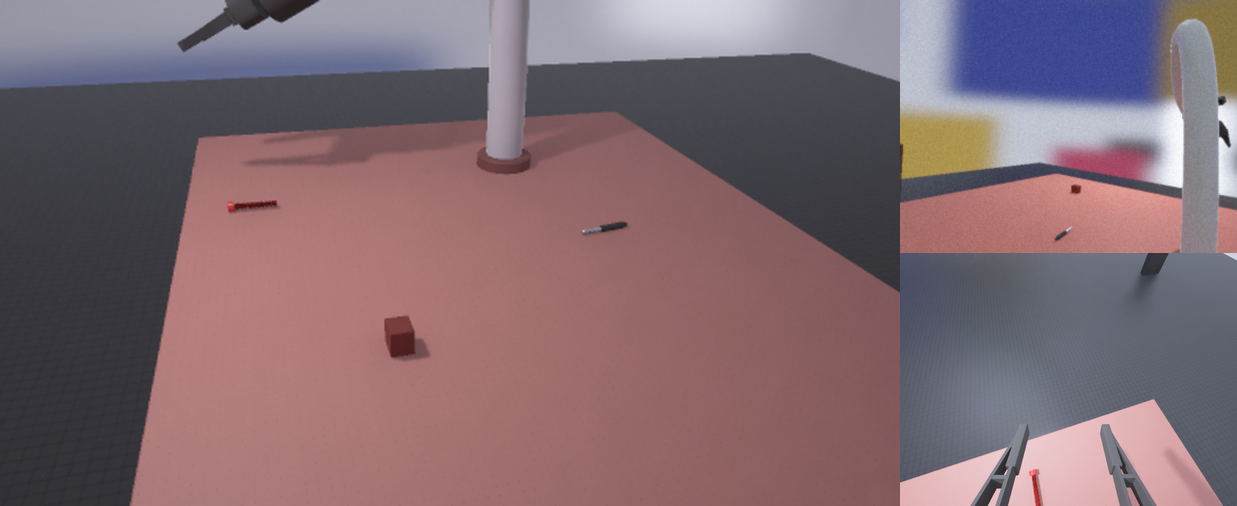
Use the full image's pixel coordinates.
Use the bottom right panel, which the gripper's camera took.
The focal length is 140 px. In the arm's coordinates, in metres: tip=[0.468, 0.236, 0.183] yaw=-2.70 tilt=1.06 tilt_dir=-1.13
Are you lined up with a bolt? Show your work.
Bolt: pixel (1035, 487)
Going straight down, the gripper lands at: (1065, 447)
Error right in the image ≈ -0.058 m
Error up in the image ≈ -0.071 m
Image right, in the arm's axes = (cos(yaw), sin(yaw)) = (cos(-2.70), sin(-2.70)) = (-0.904, -0.427)
Image up, in the arm's axes = (-sin(yaw), cos(yaw)) = (0.427, -0.904)
Move = error right × image right + error up × image up = -0.058 × (-0.904, -0.427) + (-0.071) × (0.427, -0.904) = (0.022, 0.089) m
New position = tip + move = (0.468, 0.236) + (0.022, 0.089) = (0.490, 0.325) m
Length of the move = √(0.022² + 0.089²) = 0.092 m
Lined up (within 0.02 m)? 0.092 ≥ 0.02, so no
